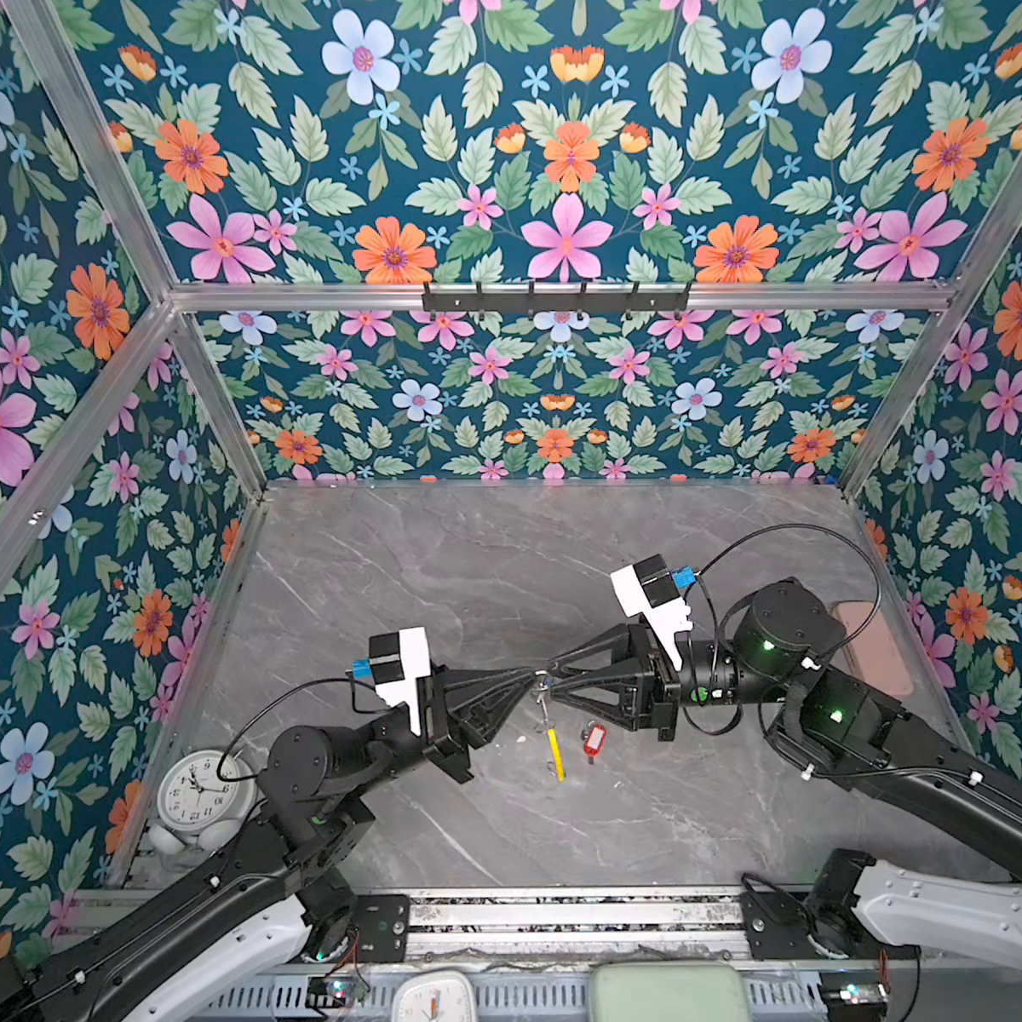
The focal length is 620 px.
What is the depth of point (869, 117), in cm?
77.8
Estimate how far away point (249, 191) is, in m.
0.844
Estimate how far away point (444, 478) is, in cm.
125.5
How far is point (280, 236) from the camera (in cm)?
88.9
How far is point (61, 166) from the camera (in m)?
0.761
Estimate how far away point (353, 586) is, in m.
1.085
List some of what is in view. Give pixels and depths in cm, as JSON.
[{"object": "black hook rail", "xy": [531, 301], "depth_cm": 93.4}, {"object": "aluminium front rail", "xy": [621, 925], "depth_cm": 76.8}]
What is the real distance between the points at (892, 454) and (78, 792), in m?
1.385
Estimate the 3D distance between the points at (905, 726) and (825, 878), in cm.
29.4
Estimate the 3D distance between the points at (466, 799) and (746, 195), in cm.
91.0
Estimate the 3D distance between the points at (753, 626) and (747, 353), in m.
0.718
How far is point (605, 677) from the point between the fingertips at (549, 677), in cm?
5.5
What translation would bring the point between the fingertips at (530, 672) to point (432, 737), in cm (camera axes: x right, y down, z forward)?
-8.1, 4.5, -4.0
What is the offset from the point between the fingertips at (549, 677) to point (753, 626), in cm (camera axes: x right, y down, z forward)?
15.3, -5.4, -6.7
